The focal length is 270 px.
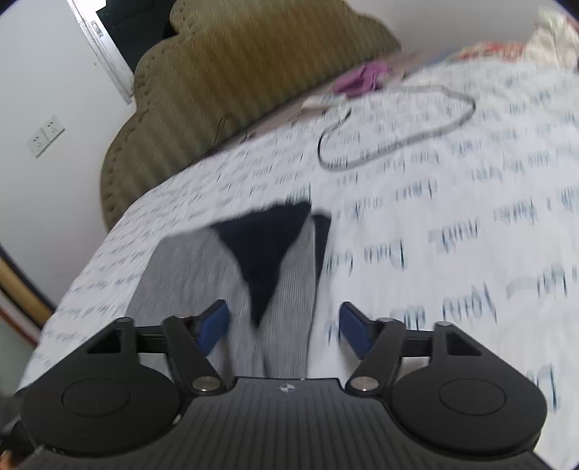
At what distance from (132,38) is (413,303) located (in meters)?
1.369

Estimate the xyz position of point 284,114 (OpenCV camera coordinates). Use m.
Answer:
(-0.007, -0.521, 1.015)

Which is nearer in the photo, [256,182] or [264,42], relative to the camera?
[256,182]

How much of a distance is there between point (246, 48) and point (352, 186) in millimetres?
1071

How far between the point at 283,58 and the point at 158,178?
800 millimetres

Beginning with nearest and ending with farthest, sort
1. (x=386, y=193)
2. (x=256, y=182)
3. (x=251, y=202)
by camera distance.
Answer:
(x=386, y=193) < (x=251, y=202) < (x=256, y=182)

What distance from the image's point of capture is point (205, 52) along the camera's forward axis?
88.0cm

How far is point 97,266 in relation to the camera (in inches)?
21.14

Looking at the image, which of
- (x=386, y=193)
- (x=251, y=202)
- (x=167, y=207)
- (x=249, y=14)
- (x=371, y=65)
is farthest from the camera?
(x=249, y=14)

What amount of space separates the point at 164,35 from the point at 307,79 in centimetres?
73.6

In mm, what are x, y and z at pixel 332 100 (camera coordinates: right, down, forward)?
(144, -447, 757)

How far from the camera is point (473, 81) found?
1.080 ft

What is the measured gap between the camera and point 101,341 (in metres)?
0.070

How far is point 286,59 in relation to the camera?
1.077 m

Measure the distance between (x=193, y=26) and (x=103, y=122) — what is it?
0.548 metres

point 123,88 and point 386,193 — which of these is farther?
point 123,88

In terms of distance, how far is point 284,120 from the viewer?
0.905m

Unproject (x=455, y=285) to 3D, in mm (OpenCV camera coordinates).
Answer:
(111, 28, 151)

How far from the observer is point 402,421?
4.3cm

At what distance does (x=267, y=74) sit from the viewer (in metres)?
1.056

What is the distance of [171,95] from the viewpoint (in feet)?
2.895

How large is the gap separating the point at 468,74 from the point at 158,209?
0.752m
